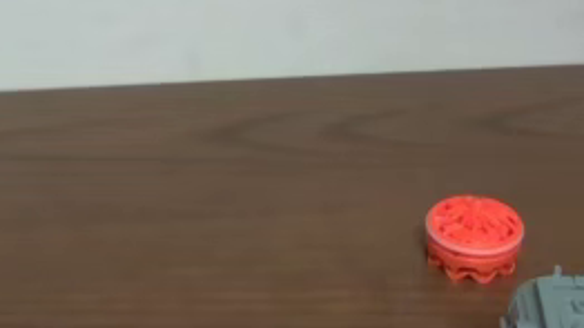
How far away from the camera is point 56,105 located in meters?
0.592

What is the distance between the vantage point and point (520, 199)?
1.464ft

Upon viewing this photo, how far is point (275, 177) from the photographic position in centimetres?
48.0

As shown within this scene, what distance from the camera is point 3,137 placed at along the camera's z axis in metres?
0.549

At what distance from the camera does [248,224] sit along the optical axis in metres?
0.435

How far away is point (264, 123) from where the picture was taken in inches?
21.58

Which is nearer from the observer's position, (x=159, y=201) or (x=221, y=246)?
(x=221, y=246)

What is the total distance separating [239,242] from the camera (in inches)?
16.52

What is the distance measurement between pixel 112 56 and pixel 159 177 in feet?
0.546

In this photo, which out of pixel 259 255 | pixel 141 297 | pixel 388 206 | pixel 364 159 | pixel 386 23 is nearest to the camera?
pixel 141 297

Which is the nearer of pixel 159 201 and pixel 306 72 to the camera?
pixel 159 201

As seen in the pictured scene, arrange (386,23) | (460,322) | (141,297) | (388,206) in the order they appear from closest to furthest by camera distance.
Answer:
(460,322) < (141,297) < (388,206) < (386,23)

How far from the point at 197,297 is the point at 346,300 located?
78 mm

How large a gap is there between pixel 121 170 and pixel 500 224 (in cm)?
25.6

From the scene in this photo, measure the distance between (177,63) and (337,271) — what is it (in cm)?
28.7

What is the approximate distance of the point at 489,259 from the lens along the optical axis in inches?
14.61

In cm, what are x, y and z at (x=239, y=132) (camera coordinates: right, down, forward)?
(-3.8, -2.3, 53.6)

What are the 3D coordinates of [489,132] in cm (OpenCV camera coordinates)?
(14.2, -2.2, 52.0)

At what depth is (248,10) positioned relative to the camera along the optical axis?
590mm

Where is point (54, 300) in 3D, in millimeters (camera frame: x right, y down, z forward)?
(-125, 72, 383)

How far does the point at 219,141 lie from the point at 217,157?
23 mm

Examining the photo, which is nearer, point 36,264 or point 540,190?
point 36,264

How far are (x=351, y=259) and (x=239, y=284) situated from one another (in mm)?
63
